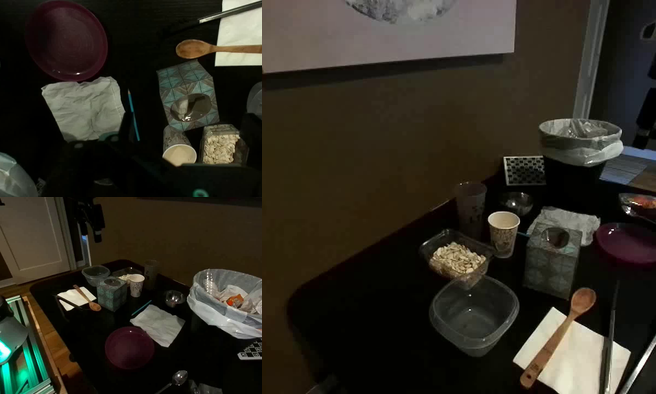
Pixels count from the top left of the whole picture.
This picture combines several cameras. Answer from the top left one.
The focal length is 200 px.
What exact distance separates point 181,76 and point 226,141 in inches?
11.26

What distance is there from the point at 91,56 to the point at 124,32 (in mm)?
103

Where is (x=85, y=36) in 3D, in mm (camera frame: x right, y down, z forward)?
(-106, -146, 488)

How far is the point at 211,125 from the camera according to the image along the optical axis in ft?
1.935

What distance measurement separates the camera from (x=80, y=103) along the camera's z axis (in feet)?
1.868

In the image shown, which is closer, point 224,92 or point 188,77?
point 188,77

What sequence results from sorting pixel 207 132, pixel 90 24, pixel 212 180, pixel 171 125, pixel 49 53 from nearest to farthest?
pixel 212 180 → pixel 171 125 → pixel 90 24 → pixel 49 53 → pixel 207 132

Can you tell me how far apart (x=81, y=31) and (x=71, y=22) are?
0.088 feet

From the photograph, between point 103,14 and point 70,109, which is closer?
point 103,14

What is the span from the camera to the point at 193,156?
513mm

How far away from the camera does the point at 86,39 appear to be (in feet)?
1.610

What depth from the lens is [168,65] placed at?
0.512m

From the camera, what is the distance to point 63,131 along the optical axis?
615mm

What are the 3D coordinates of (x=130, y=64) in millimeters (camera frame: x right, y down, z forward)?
(0, -89, 515)

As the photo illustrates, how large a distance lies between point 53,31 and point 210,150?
536 mm

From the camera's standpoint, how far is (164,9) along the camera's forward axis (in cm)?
45.3

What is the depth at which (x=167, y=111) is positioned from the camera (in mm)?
424
